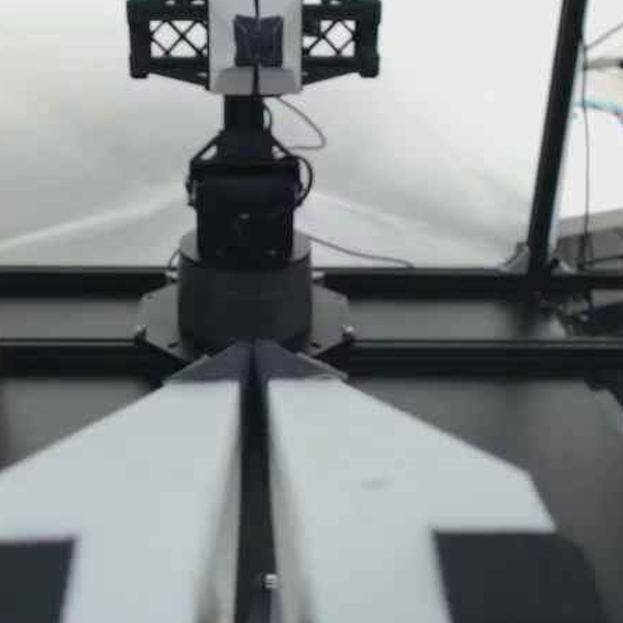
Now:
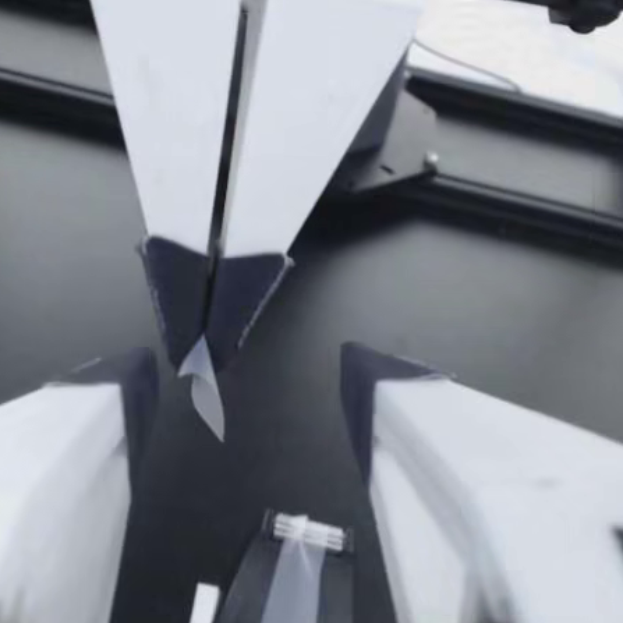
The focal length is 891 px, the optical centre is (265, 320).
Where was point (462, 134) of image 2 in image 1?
[374, 308]
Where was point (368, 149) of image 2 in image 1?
[301, 333]
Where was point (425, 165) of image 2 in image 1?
[344, 335]
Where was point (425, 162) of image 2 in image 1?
[344, 333]
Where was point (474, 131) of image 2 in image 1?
[384, 304]
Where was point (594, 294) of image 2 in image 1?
[496, 401]
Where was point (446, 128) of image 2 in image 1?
[358, 306]
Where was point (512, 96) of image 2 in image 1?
[408, 271]
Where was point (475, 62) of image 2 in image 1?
[375, 252]
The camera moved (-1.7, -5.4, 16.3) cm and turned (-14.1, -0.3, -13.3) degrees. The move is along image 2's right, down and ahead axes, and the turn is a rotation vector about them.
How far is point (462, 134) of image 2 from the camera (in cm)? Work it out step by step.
Match in image 1: (374, 308)
Lens distortion: small
With the camera's turn undone = (374, 308) rotated by (14.1, 0.3, 13.3) degrees = (408, 113)
Disparity in x = 408 - 462 = -54 px
Pixels from centre = 408 - 265 = 143 px
Depth = (focal length * move right - pixels from centre * move ahead) / disparity = (891 * (-1.7) - 143 * 16.3) / (-54) = (-1514.7 - 2330.9) / (-54) = -3845.6 / (-54) = 71.2 cm
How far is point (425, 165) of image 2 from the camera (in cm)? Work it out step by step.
Match in image 1: (344, 335)
Lens distortion: small
With the camera's turn undone = (344, 335) rotated by (14.1, 0.3, 13.3) degrees = (371, 133)
Disparity in x = 371 - 425 = -54 px
Pixels from centre = 371 - 265 = 106 px
Depth = (focal length * move right - pixels from centre * move ahead) / disparity = (891 * (-1.7) - 106 * 16.3) / (-54) = (-1514.7 - 1727.8) / (-54) = -3242.5 / (-54) = 60.0 cm
